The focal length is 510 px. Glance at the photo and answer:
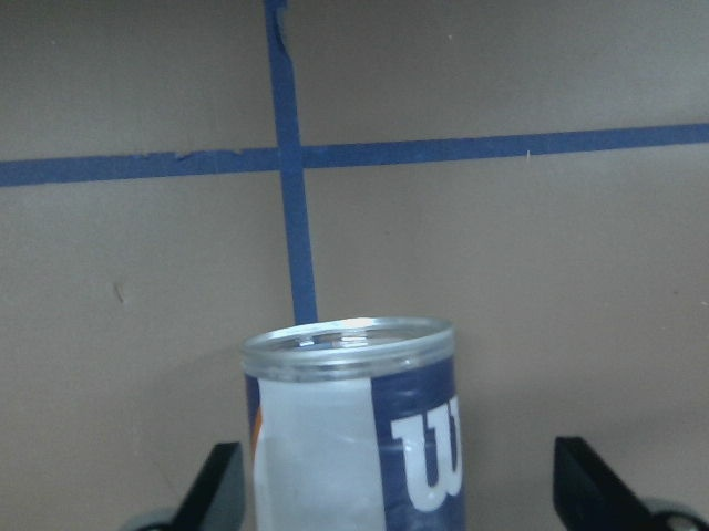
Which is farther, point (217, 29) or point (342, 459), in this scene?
point (217, 29)

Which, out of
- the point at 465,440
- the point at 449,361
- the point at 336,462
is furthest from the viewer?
the point at 465,440

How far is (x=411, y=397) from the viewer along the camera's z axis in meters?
0.17

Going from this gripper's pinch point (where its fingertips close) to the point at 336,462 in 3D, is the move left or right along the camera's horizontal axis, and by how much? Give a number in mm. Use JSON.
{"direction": "left", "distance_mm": 18}

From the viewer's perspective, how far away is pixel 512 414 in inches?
9.56

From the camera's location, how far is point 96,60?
0.21 m

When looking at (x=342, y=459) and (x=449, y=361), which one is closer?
(x=342, y=459)

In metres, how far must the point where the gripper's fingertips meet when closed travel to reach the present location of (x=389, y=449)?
0.004

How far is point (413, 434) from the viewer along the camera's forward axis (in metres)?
0.17

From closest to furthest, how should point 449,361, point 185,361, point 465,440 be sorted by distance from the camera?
point 449,361 → point 185,361 → point 465,440

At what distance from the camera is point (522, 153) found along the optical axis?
24.4 cm

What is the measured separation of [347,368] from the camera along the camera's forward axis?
166 millimetres

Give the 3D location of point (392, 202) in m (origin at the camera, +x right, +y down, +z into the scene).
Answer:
(0.017, -0.029, 0.232)

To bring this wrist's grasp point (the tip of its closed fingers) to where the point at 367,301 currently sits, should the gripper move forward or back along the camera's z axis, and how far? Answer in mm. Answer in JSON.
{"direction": "forward", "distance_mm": 69}

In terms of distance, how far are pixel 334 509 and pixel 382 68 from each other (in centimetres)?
18.1

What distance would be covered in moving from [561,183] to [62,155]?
0.725 feet

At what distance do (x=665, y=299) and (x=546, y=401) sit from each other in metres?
0.08

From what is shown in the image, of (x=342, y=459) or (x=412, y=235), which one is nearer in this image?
(x=342, y=459)

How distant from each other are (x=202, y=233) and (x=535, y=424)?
0.581 ft

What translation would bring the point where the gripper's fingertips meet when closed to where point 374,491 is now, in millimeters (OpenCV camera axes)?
(-6, 13, 1)

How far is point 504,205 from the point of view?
24.3 cm

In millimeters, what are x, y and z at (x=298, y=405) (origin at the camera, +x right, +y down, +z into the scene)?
(-18, 44, 165)

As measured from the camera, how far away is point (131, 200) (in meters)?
0.21

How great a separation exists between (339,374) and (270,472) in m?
0.04

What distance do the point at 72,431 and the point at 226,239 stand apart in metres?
0.10

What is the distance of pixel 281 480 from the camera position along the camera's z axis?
0.549 ft

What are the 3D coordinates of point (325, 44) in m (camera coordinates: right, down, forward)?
(-0.014, -0.098, 0.227)
